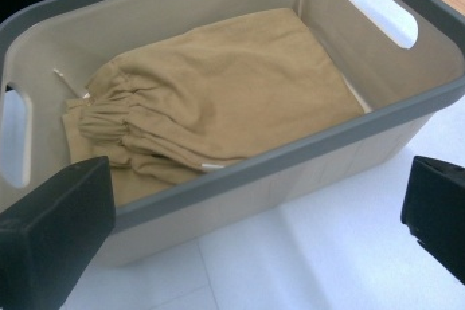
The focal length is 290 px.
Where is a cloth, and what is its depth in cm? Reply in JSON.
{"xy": [214, 94], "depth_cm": 22.9}
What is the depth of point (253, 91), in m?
0.229
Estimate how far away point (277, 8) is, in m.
0.268
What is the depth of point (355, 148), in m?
0.161
